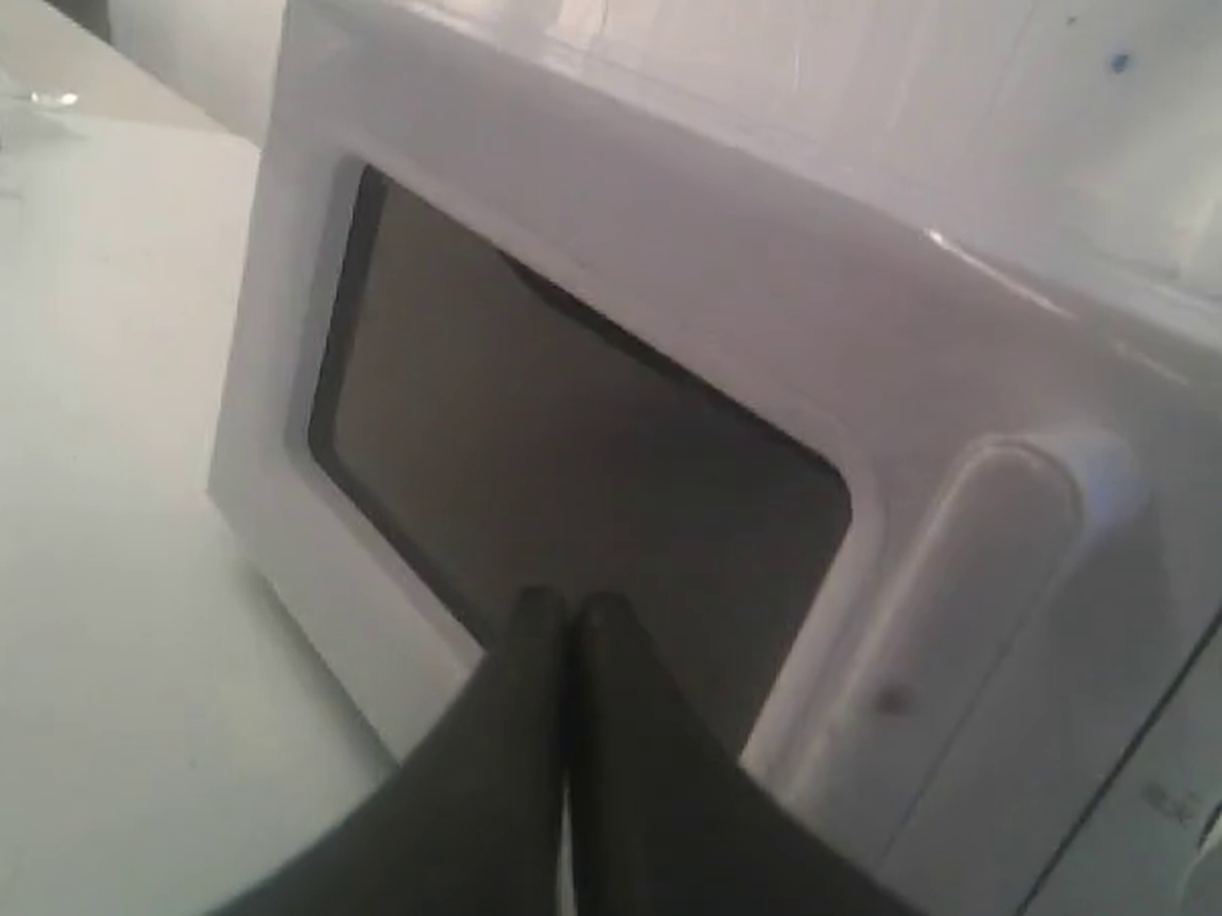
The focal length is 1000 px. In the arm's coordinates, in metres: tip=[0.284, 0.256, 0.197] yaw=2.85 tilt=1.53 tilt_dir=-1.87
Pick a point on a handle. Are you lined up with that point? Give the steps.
Handle: at (979, 606)
Going straight down, the gripper lands: below the image
Offset right in the image ≈ 0.069 m
Offset up in the image ≈ 0.037 m
Image right, in the arm's axes = (cos(yaw), sin(yaw)) = (cos(2.85), sin(2.85)) = (-0.958, 0.287)
Image up, in the arm's axes = (-sin(yaw), cos(yaw)) = (-0.287, -0.958)
Move = offset right × image right + offset up × image up = 0.069 × (-0.958, 0.287) + 0.037 × (-0.287, -0.958) = (-0.077, -0.016) m
New position = tip + move = (0.284, 0.256) + (-0.077, -0.016) = (0.207, 0.240) m
Distance to move = √((-0.077)² + (-0.016)²) = 0.079 m
Lined up (within 0.02 m)? 0.079 ≥ 0.02, so no
